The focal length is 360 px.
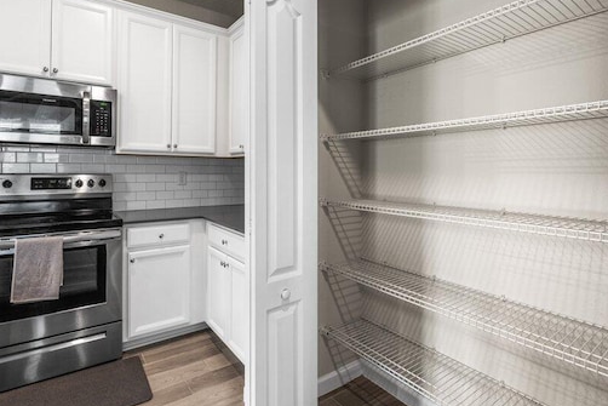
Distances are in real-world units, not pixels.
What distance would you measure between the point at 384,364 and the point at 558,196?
1108 millimetres

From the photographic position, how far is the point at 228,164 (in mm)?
3515

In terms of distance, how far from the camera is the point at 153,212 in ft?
9.62

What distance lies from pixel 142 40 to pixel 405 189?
2.26 m

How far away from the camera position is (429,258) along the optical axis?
1.89m

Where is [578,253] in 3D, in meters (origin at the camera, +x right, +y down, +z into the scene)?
(1.02, 0.19, 1.32)

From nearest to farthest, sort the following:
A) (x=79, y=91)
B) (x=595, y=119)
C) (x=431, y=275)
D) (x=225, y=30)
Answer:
(x=595, y=119) < (x=431, y=275) < (x=79, y=91) < (x=225, y=30)

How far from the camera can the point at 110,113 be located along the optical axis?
255cm

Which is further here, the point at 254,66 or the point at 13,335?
the point at 13,335

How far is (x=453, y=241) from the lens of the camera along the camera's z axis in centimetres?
176

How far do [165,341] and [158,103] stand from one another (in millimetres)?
1820

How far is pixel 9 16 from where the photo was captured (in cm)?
222

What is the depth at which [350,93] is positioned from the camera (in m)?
2.12

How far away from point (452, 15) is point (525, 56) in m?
0.44

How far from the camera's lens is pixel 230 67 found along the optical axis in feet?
10.0

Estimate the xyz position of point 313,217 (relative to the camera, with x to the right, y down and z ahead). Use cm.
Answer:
(4, 6, 148)

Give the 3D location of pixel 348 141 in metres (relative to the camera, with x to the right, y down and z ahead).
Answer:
(0.27, -0.38, 2.14)

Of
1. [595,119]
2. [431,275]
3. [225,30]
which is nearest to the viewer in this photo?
[595,119]

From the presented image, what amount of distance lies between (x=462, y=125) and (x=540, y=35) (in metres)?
0.45

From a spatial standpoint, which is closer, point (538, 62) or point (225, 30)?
point (538, 62)

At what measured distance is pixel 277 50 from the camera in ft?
4.32

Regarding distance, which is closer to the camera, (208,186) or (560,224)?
(560,224)

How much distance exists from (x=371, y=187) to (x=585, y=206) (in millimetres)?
1099
